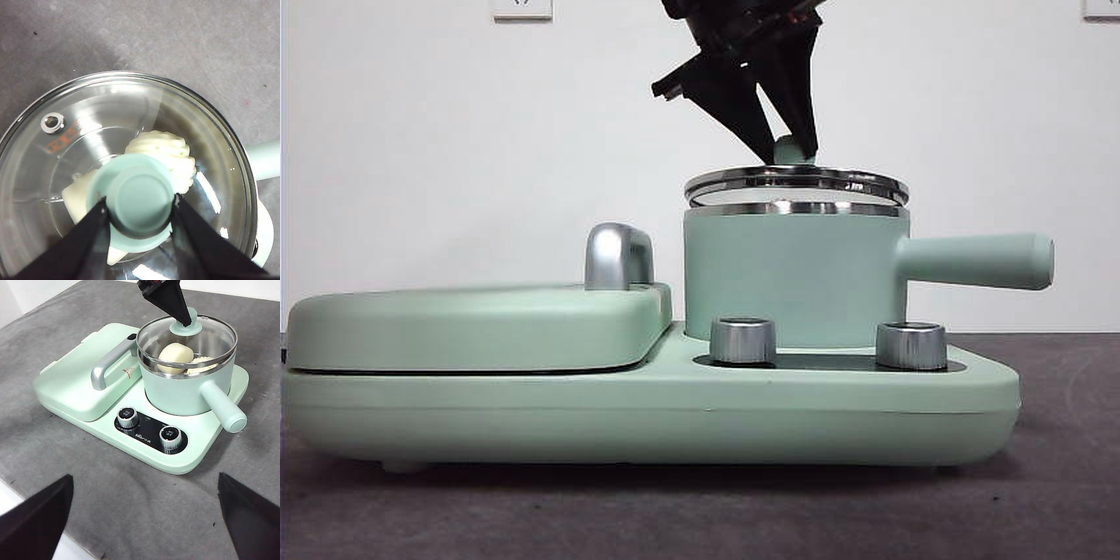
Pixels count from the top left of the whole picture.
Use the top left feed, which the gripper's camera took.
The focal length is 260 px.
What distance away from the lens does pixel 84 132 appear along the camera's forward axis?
0.589ft

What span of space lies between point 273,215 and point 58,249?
331 millimetres

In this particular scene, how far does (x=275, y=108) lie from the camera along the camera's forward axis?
356 millimetres

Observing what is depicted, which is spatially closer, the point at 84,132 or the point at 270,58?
the point at 84,132

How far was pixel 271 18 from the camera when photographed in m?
0.369

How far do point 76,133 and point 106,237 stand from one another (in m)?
0.091

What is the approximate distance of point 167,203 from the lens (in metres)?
0.110

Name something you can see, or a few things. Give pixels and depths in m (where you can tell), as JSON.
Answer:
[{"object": "lid knob", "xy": [139, 201], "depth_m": 0.109}, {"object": "glass lid", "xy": [79, 141]}, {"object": "buns", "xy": [162, 154], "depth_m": 0.172}]

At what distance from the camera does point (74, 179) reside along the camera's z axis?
7.31 inches

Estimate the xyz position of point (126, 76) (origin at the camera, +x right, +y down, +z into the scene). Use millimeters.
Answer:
(-8, -38, 160)

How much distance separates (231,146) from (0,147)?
13.5cm

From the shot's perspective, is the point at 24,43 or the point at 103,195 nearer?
the point at 103,195

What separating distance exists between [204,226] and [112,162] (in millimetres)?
56

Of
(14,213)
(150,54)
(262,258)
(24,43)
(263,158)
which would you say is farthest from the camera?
(150,54)

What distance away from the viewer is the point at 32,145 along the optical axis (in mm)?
160

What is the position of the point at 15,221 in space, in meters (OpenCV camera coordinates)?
(-0.071, 0.047, 0.153)

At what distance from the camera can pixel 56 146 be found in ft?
0.565

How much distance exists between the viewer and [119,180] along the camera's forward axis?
0.111 metres
